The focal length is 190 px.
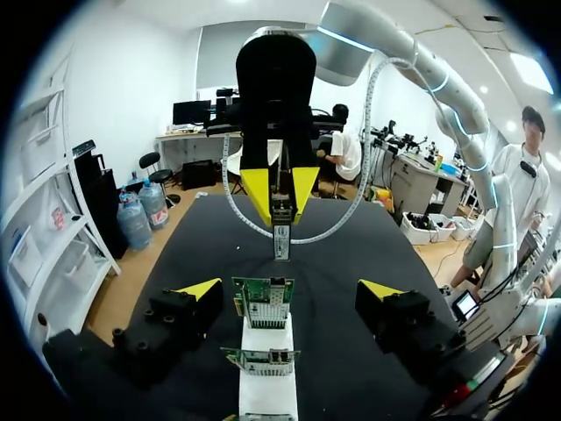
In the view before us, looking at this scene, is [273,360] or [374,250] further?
[374,250]

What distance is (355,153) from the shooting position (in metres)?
1.925

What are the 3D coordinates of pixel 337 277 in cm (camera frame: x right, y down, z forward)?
(10.2, 13.4, 36.8)

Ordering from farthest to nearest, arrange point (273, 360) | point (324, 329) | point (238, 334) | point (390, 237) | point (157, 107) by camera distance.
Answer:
1. point (157, 107)
2. point (390, 237)
3. point (324, 329)
4. point (238, 334)
5. point (273, 360)

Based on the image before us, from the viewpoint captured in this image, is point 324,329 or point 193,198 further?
point 193,198

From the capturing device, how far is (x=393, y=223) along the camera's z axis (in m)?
0.560

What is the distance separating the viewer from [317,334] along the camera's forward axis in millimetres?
259

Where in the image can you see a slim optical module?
(282, 237)

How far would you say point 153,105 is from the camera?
5.457ft

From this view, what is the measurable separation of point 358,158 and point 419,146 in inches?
58.56

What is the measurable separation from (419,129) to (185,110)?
387.5 cm

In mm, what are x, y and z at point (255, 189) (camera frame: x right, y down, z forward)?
(-27, -20, 148)

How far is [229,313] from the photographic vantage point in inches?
10.91

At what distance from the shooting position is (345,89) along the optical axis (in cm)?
232.2

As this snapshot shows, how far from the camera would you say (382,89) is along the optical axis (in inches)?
86.36

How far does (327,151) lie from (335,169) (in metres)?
0.233

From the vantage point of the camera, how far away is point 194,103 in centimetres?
212.8

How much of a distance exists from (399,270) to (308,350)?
0.969 feet
